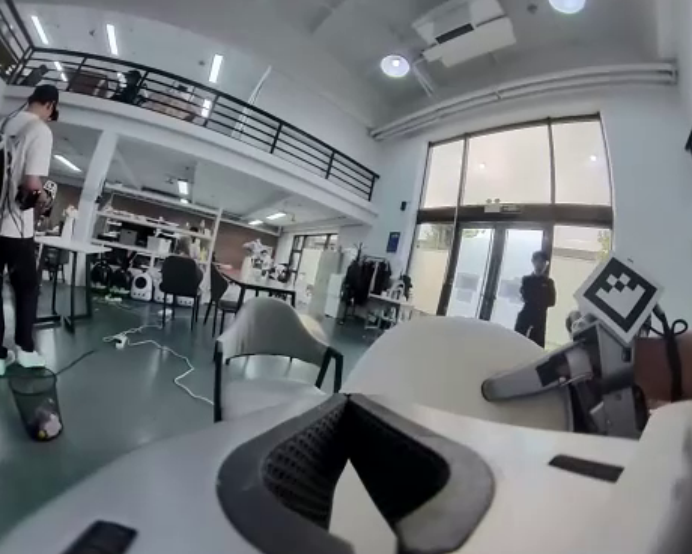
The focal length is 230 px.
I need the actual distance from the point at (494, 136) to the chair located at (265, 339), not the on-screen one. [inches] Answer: Approximately 204.0 in.
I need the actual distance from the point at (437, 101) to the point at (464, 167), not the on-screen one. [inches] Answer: Approximately 62.5 in.
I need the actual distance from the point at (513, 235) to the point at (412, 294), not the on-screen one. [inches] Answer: Approximately 83.6 in.
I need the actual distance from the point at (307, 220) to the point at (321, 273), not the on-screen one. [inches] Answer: Approximately 68.8 in.
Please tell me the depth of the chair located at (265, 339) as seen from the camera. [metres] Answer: Approximately 0.998 m.
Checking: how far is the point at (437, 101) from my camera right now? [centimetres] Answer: Approximately 395.2 cm.
